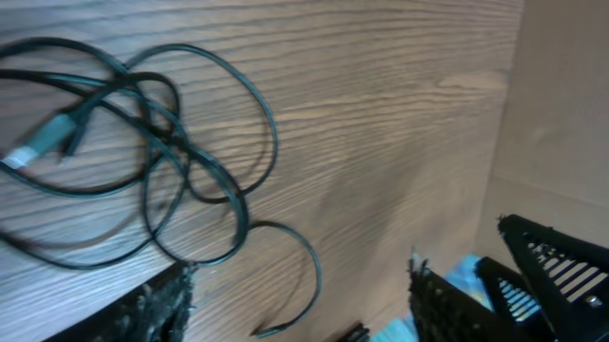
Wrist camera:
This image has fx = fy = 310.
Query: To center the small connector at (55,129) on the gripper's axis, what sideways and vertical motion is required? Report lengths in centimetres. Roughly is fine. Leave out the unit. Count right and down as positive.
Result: -16, -1
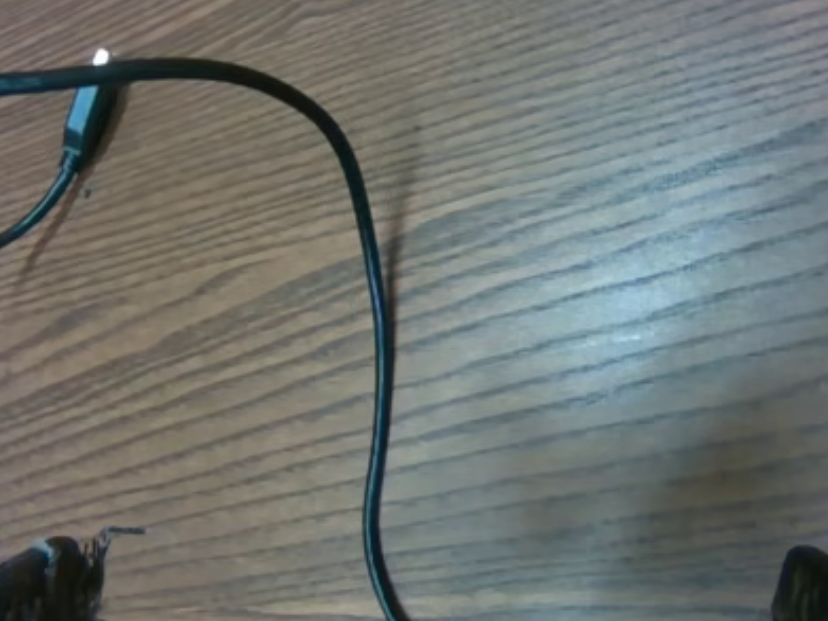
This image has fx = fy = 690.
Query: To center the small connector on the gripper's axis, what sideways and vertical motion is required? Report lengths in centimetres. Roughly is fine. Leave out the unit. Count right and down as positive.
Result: -14, -3
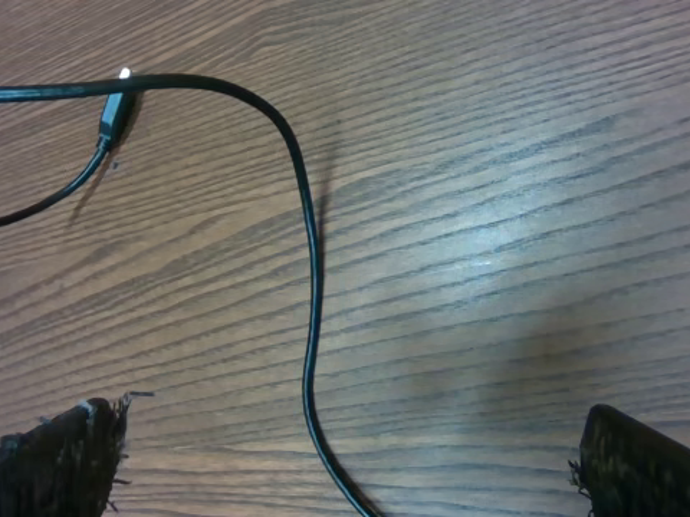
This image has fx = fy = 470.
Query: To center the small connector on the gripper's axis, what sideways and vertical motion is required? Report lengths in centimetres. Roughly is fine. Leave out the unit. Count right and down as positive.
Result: -15, -2
